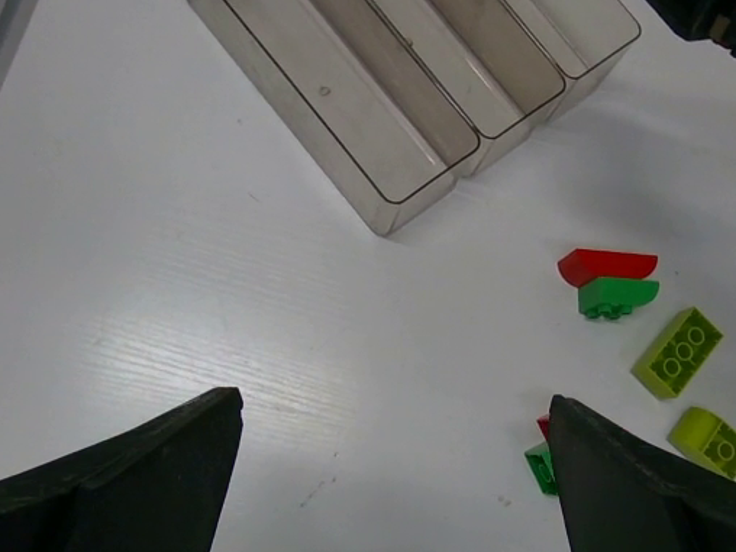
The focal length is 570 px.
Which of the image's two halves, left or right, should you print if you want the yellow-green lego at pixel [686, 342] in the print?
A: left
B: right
B
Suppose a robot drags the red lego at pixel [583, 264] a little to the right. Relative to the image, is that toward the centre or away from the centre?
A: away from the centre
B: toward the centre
A
